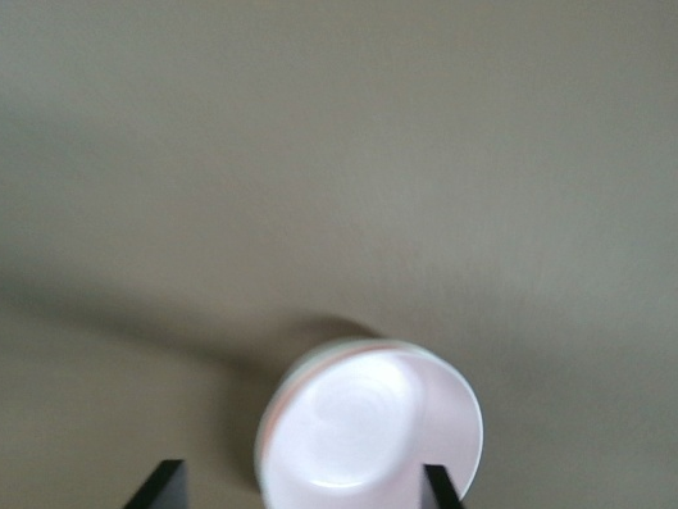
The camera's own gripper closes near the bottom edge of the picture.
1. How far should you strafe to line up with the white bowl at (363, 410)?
right: 2.5 cm
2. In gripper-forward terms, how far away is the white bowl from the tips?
10.2 cm
